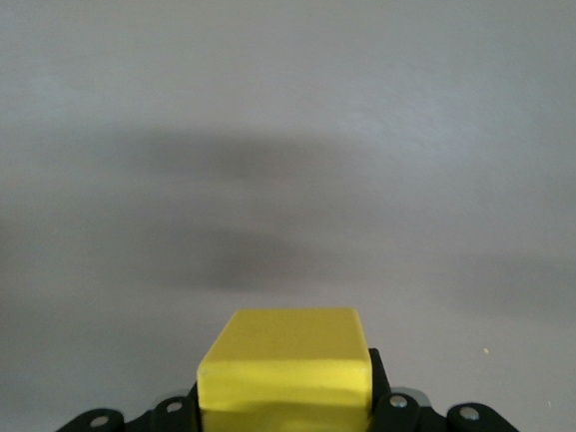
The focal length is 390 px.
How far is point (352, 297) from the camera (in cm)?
33.3
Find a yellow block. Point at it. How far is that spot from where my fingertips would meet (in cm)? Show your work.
Where the fingertips would meet: pixel (296, 366), depth ≈ 16.4 cm
Yellow block: pixel (285, 381), depth ≈ 10.9 cm
Forward = object depth - fingertip depth = 10.9 - 16.4 = -5.5 cm
Right of the fingertips ≈ 0.0 cm
Down from the fingertips ≈ -1.6 cm
Distance = √(forward² + right² + down²) = √((-5.5)² + 0.0² + (-1.6)²) = 5.7 cm
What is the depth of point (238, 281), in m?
0.334
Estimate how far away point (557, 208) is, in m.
0.309
